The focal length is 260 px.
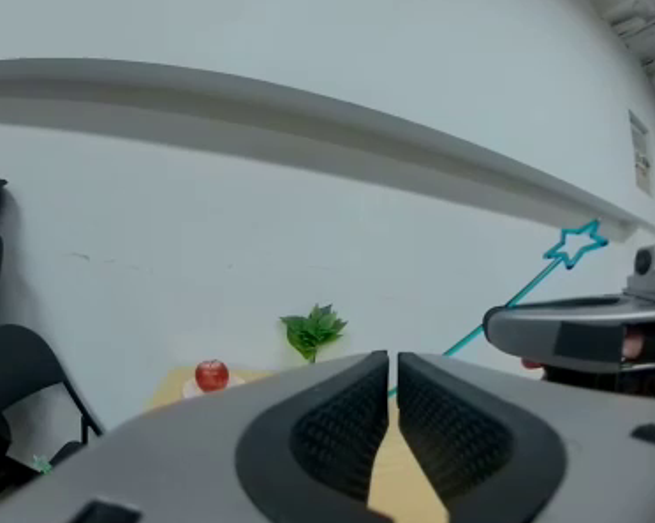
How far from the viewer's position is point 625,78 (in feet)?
2.818

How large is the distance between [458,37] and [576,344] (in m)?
1.017

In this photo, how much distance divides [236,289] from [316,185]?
1.226 ft

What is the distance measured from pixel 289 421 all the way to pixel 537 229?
4.247ft

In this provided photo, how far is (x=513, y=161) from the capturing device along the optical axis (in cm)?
72.2

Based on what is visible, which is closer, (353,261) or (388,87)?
(388,87)

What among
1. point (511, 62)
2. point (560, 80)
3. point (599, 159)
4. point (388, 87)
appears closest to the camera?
point (388, 87)

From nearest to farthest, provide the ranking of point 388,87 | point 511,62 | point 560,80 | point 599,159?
point 388,87 < point 511,62 < point 560,80 < point 599,159

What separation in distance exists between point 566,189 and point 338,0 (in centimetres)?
117.8

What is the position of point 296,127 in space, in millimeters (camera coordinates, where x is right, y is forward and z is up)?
(-105, 746, 395)

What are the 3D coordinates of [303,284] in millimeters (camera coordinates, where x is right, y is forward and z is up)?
(-70, 797, -67)

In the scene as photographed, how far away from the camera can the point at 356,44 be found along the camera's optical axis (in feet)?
1.930

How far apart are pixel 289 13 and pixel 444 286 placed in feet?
3.239

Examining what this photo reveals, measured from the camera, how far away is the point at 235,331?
778 mm

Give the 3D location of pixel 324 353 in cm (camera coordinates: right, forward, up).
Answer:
(-1.4, 82.6, -28.3)

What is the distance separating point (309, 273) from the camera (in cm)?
79.6

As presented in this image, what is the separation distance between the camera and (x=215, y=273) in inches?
29.76

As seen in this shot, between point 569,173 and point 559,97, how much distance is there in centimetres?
36.6

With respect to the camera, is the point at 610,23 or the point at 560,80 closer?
the point at 560,80

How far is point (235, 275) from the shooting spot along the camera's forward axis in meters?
0.764

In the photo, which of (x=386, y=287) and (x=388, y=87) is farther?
(x=386, y=287)

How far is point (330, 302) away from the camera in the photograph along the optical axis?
2.670ft

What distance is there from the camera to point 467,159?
0.807 m
